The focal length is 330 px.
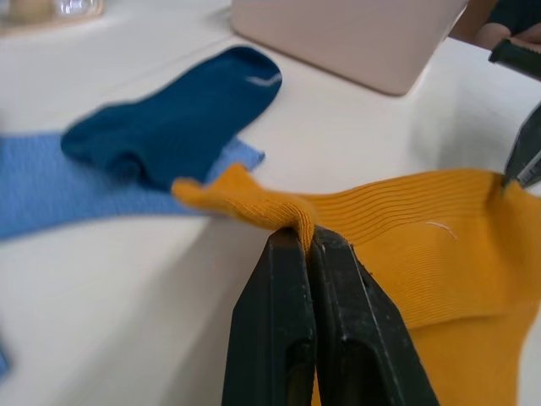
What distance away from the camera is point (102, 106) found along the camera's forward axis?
0.768 ft

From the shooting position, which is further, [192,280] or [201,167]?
[201,167]

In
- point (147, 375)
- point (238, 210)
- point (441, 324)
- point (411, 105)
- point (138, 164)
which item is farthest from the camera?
point (411, 105)

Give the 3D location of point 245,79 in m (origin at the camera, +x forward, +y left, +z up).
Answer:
(0.289, 0.022, 0.106)

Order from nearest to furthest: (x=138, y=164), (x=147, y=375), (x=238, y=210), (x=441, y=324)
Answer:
(x=238, y=210)
(x=147, y=375)
(x=441, y=324)
(x=138, y=164)

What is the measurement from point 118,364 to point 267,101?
21.6cm

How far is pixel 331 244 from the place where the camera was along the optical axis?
7.6 centimetres

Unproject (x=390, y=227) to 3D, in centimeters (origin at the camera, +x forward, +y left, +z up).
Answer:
(16.1, -5.8, -1.2)

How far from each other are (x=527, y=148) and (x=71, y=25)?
0.39m

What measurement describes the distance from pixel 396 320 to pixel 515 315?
0.445ft

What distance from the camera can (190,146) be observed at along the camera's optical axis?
0.668 ft

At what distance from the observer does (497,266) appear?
167mm

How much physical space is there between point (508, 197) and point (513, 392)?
0.309 ft

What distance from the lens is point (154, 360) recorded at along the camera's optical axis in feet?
0.41

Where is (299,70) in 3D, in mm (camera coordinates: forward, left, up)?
(339, -29, 133)

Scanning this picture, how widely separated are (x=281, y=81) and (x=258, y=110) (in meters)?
0.05

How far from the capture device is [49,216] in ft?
0.52

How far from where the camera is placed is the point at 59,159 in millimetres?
185

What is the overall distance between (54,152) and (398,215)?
190mm

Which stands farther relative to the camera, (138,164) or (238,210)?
(138,164)

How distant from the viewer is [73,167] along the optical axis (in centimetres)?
18.2

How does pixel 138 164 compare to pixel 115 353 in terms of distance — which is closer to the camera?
pixel 115 353

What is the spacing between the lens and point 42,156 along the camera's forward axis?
0.18 m
